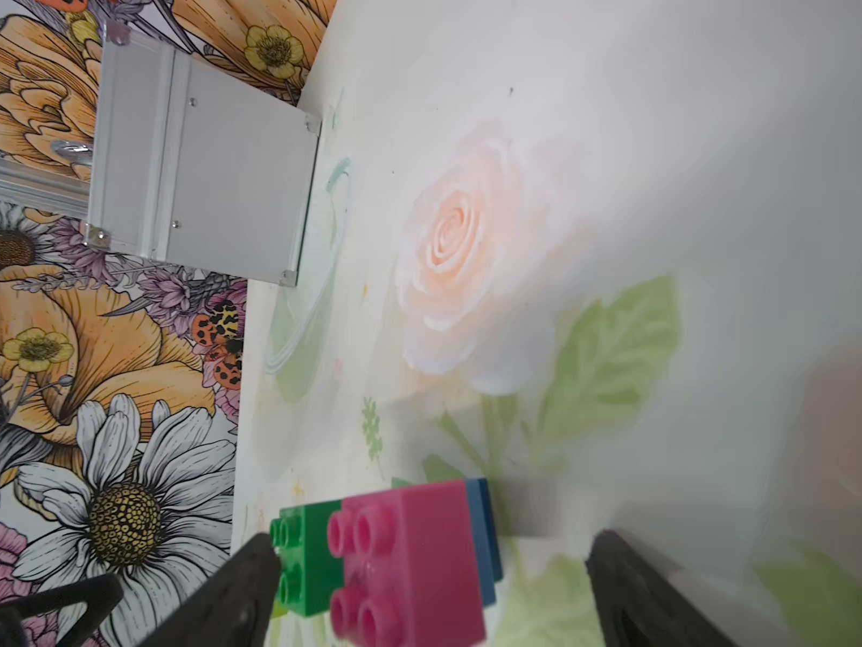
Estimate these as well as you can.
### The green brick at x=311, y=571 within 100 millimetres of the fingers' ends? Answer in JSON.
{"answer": true}

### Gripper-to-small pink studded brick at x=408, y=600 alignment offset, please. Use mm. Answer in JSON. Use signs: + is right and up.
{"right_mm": -7, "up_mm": -5}

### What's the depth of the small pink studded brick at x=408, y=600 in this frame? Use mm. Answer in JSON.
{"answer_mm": 88}

